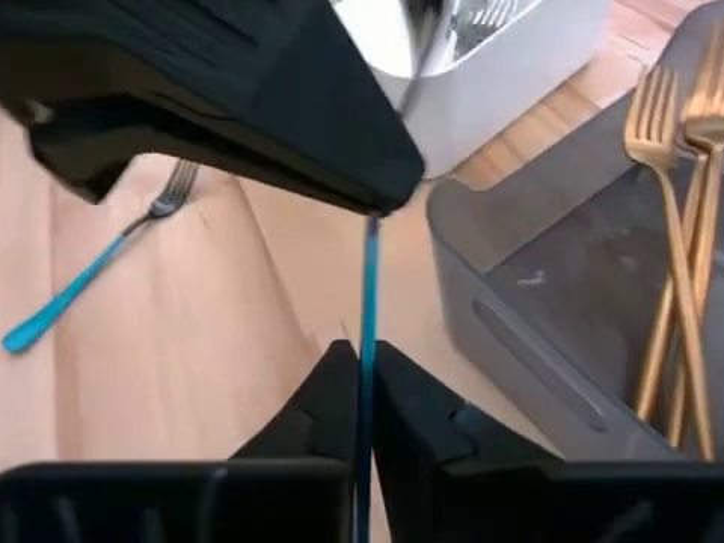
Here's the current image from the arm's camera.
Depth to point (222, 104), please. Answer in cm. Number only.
8.7
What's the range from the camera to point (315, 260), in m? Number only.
0.289
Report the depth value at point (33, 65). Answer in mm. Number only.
86
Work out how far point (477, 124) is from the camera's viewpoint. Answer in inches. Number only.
11.8
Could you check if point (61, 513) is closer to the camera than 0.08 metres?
yes
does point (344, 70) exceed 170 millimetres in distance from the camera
no
